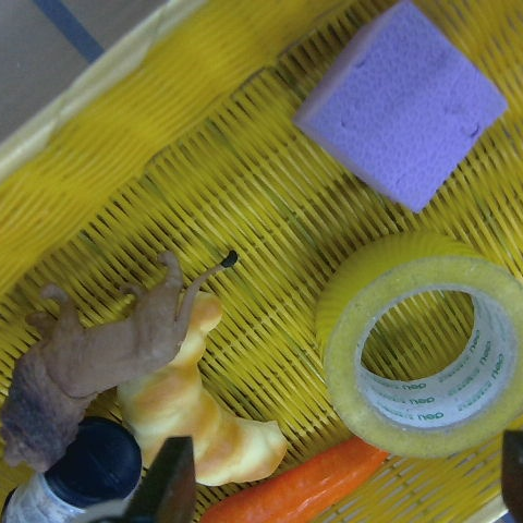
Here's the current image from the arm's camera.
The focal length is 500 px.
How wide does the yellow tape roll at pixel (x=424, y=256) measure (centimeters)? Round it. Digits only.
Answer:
12
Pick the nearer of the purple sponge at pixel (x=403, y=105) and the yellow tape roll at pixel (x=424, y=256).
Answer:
purple sponge
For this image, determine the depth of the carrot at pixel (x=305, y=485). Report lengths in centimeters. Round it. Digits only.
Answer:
29
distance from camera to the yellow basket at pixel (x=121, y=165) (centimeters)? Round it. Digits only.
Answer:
23
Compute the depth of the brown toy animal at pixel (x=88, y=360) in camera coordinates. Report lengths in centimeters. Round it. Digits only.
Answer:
22
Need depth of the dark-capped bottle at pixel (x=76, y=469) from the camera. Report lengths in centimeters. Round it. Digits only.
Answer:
23
